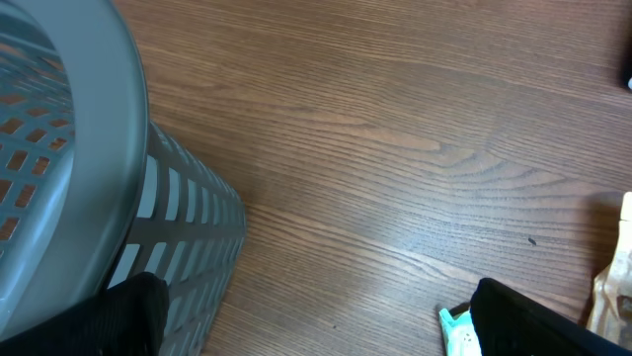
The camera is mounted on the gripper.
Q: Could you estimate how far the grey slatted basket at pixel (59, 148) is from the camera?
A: 31 cm
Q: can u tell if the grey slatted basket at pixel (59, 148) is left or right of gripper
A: left
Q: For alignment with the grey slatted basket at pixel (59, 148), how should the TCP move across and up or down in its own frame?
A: 25 cm left, then 4 cm down
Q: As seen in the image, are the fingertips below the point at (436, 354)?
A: no
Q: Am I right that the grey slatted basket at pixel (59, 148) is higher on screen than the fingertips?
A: yes
